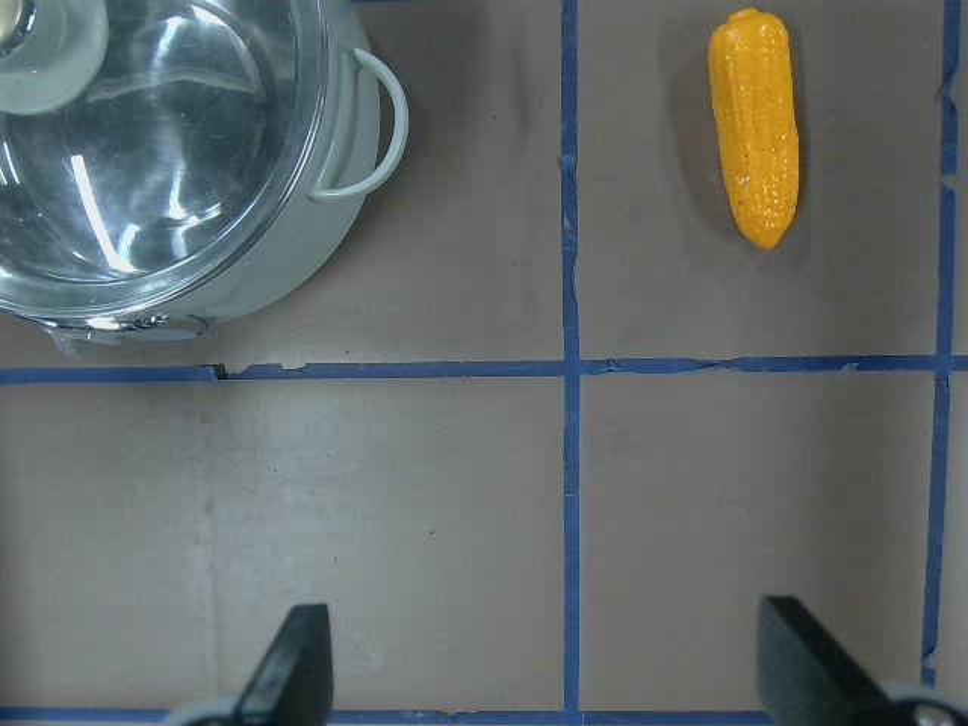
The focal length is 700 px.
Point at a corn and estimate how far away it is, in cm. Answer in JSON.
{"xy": [753, 124], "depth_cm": 40.6}
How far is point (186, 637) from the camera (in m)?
0.478
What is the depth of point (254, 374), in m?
0.462
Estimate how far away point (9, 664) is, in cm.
48.4
